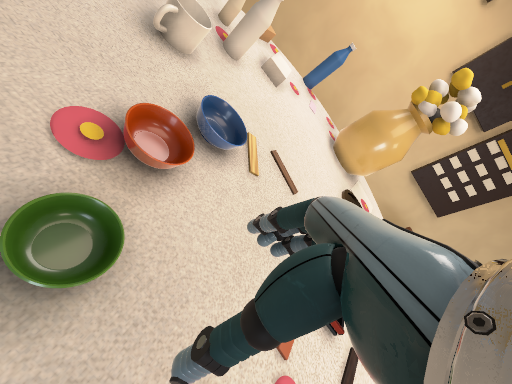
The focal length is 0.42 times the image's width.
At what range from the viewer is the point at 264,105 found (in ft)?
2.319

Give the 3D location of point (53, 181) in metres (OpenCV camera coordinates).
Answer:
(-0.203, -0.011, 0.229)

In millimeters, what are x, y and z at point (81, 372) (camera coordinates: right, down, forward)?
(-144, 149, 188)

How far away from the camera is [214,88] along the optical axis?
0.531 metres

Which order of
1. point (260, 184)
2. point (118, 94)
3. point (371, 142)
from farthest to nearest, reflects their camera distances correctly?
point (371, 142)
point (260, 184)
point (118, 94)

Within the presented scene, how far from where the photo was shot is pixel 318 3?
2115 mm

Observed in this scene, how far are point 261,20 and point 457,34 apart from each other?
223.2 cm

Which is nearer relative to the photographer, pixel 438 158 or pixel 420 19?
pixel 420 19

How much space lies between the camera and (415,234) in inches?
2.95

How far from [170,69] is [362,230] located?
0.485 metres

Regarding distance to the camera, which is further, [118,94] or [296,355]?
[296,355]

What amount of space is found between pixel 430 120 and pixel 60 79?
1.160 meters

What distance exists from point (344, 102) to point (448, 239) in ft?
6.456

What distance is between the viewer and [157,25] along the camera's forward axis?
0.424 m

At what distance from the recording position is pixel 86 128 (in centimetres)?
26.8

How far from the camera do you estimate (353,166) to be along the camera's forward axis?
3.407 ft

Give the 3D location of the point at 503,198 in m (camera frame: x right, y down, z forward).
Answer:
(2.430, 0.064, 2.234)

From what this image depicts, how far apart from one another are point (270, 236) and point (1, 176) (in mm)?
244

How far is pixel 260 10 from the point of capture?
1.916ft

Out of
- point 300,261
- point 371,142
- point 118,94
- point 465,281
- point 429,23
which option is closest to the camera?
point 465,281

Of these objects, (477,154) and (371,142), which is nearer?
(371,142)

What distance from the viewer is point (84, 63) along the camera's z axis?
1.016ft

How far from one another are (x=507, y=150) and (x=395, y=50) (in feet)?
4.350
